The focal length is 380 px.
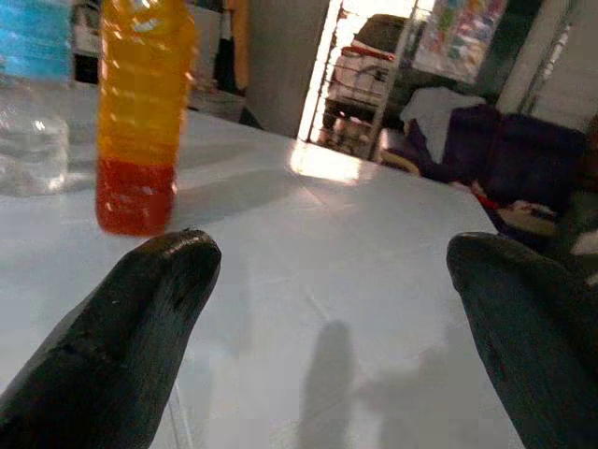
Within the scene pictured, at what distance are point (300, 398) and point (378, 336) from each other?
0.254 feet

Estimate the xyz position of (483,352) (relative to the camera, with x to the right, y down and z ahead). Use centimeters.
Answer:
(4.2, 3.0, 8.6)

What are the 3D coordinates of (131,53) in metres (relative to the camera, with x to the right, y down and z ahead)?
(-0.100, -0.099, 0.224)

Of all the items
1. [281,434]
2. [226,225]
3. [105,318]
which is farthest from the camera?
[226,225]

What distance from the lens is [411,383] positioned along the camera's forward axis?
210mm

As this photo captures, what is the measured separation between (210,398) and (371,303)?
14.1cm

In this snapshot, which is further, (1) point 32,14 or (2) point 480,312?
(1) point 32,14

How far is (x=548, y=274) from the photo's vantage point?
7.0 cm

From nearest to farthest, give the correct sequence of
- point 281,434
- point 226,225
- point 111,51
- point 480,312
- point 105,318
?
point 105,318, point 480,312, point 281,434, point 111,51, point 226,225

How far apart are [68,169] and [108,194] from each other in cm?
11.0

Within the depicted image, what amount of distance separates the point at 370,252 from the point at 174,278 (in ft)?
0.969

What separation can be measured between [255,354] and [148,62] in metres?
0.184

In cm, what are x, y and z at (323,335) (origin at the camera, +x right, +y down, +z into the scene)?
(1.5, 6.9, 22.8)

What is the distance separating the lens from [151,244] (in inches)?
3.22

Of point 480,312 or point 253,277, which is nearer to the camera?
point 480,312

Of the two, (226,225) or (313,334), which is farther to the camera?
(226,225)

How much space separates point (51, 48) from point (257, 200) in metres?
0.216

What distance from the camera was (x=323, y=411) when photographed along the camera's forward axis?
0.591ft

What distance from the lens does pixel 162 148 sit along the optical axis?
0.258m

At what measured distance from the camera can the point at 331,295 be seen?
0.271 meters

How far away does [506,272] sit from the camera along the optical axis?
76 millimetres

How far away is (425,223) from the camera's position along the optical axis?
480mm

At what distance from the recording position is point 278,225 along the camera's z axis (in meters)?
0.357
